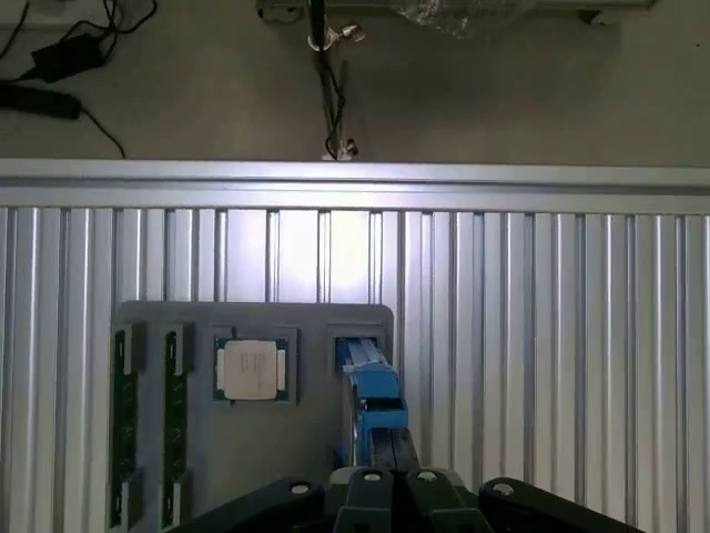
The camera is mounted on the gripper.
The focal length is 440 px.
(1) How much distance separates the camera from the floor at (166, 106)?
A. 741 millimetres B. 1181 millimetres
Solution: B. 1181 millimetres
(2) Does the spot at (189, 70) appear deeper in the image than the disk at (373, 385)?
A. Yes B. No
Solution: A. Yes
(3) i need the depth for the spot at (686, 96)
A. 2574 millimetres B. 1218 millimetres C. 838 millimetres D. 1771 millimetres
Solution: B. 1218 millimetres
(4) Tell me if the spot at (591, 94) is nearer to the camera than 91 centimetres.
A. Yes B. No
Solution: B. No
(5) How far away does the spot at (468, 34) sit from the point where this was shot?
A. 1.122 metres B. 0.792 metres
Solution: A. 1.122 metres
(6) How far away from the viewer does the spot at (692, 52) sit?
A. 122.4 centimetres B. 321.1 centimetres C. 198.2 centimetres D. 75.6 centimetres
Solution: A. 122.4 centimetres
